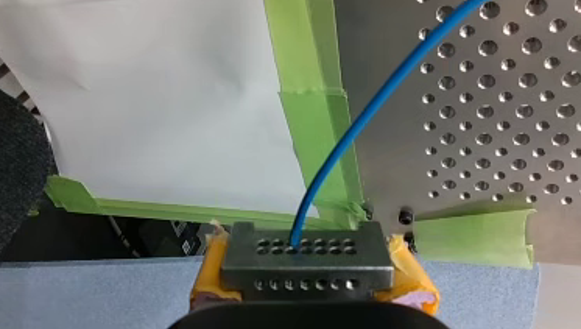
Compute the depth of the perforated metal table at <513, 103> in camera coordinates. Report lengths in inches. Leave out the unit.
10.1

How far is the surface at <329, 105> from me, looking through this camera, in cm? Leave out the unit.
29.3

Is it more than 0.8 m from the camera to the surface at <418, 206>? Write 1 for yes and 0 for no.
0

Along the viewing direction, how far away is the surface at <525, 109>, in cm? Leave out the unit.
25.9

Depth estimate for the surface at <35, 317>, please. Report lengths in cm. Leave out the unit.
49.5

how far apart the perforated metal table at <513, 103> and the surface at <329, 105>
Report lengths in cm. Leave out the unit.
10.4

